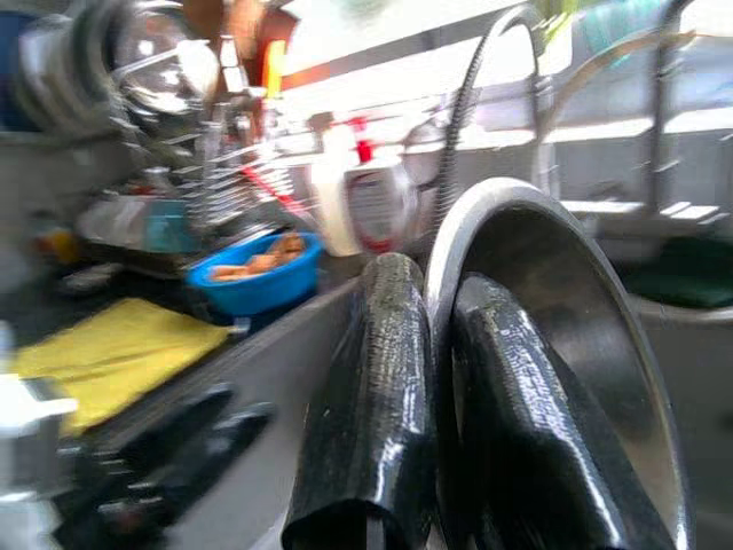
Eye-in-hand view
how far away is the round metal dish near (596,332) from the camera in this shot 6.8 in
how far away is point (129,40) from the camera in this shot 22.8 in
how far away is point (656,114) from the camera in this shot 14.6 in
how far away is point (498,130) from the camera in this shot 21.5 in
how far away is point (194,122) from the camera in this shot 24.3 in
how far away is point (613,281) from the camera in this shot 6.7 in
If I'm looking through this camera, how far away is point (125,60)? 23.1 in
